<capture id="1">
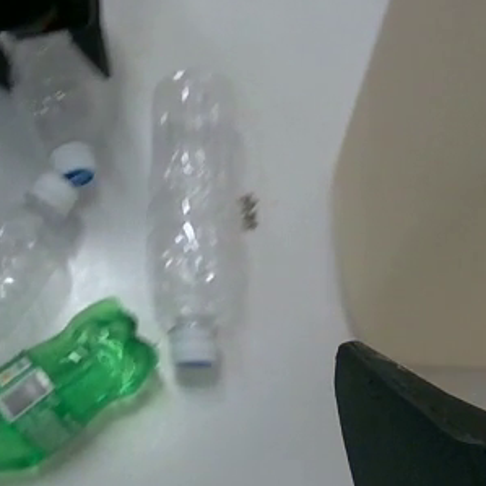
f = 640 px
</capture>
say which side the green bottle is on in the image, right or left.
left

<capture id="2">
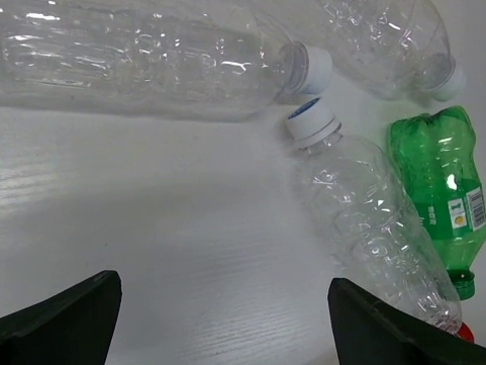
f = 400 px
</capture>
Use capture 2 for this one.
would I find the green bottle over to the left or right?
right

